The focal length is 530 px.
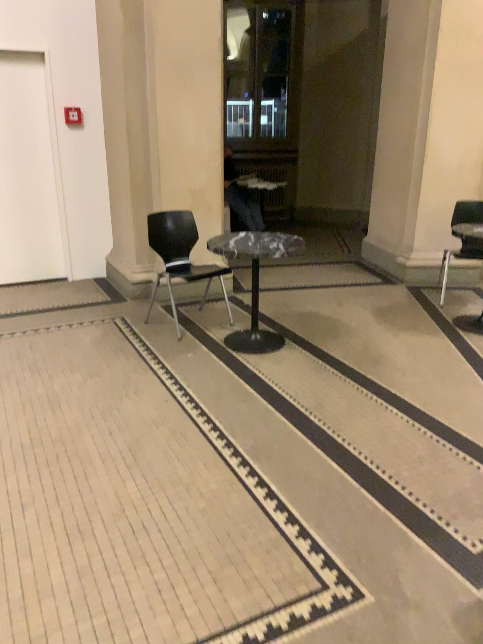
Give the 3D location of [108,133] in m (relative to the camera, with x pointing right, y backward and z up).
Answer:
(-1.10, -4.43, 1.51)

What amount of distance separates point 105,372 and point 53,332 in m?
0.84

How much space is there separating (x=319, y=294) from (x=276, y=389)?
1.79 m

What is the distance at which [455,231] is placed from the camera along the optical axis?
450 centimetres

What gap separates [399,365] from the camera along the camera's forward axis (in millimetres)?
3389

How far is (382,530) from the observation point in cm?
198

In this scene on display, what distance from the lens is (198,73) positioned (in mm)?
4188

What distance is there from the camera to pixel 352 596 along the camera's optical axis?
1.70 metres

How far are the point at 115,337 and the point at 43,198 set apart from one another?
1.92 meters

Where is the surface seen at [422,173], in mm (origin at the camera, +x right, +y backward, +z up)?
(1674, -4914, 1299)

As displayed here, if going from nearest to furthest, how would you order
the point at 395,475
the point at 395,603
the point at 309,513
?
the point at 395,603, the point at 309,513, the point at 395,475

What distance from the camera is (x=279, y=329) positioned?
12.8 ft

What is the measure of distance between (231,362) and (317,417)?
0.81 meters

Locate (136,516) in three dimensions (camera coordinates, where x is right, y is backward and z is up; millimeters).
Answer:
(-402, -2055, -772)

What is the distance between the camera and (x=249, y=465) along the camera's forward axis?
7.70 ft

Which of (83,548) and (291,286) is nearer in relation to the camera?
(83,548)

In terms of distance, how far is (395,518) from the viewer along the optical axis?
2.04m

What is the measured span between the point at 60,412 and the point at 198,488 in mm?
991

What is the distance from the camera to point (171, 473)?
2.31 metres

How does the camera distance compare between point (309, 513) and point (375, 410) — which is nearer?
point (309, 513)

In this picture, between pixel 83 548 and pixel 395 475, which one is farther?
pixel 395 475

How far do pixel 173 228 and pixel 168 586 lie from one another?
280cm

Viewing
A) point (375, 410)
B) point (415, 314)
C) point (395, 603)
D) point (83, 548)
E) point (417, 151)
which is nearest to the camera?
point (395, 603)
